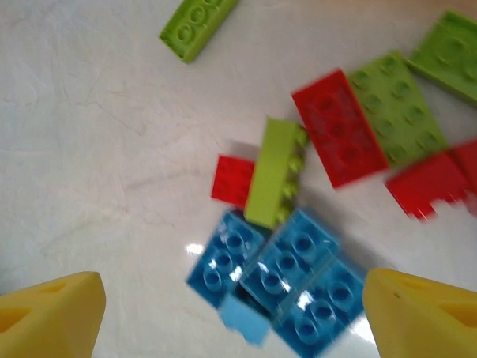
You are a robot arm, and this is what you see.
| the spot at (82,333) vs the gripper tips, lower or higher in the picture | Lower. |
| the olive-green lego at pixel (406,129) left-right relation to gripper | Right. |
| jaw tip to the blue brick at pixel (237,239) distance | 11.5 centimetres. |
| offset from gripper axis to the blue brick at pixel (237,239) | Right 0.4 centimetres, down 6.1 centimetres. |
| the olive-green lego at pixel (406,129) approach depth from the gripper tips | 9.9 centimetres. |
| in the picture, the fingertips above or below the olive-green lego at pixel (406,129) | Below. |
